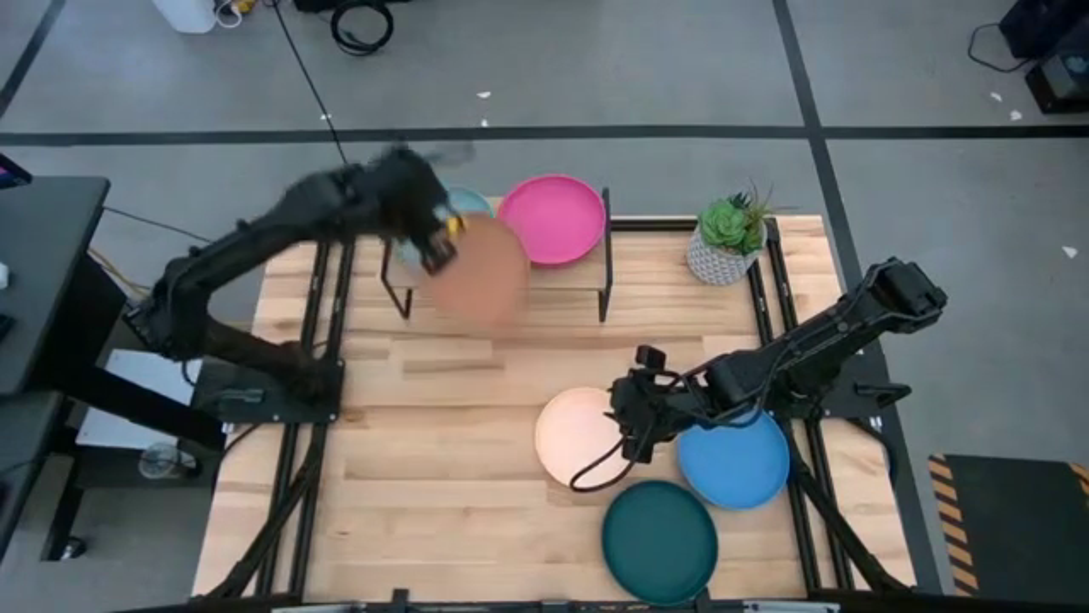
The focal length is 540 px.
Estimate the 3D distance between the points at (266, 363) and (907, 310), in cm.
90.8
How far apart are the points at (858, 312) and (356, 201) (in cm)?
64.8
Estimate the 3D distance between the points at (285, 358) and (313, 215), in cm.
33.8
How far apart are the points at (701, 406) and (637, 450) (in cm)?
14.3
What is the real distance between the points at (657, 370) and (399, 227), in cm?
45.1
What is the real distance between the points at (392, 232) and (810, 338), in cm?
57.1
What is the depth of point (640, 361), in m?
0.858
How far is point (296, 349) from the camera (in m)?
0.903
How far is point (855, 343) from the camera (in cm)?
78.8
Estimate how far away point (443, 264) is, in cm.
80.0
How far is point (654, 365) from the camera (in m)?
0.860
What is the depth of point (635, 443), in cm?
81.7
